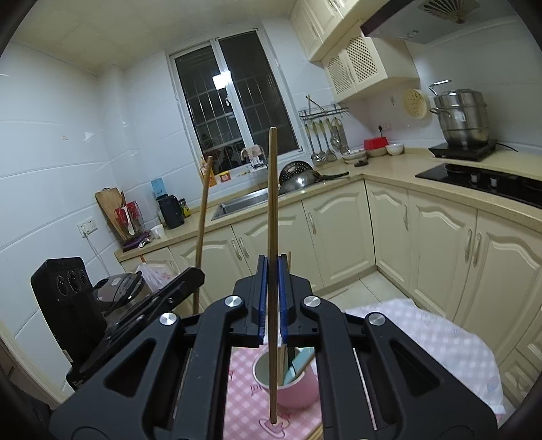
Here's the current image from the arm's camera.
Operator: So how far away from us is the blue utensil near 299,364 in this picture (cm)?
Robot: Around 23 cm.
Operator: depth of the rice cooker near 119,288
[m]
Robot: Around 0.70 m.
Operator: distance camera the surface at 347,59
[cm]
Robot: Around 117 cm.
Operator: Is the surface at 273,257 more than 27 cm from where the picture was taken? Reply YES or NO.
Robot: NO.
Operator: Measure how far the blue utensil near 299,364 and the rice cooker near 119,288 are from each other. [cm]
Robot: Around 87 cm.
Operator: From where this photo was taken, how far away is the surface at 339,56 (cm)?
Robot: Around 123 cm.
